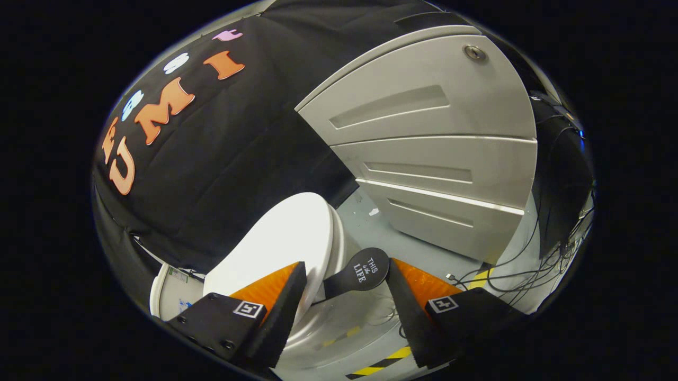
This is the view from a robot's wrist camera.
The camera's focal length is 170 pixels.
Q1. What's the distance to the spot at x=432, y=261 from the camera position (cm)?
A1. approx. 43.8 cm

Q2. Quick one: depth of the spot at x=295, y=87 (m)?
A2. approx. 0.762 m

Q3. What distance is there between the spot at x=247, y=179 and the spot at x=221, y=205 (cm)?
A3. approx. 24.7 cm

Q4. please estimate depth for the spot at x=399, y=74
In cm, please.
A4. approx. 13.9 cm

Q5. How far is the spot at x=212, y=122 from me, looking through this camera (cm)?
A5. approx. 62.0 cm

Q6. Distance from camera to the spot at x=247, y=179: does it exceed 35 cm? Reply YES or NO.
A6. YES

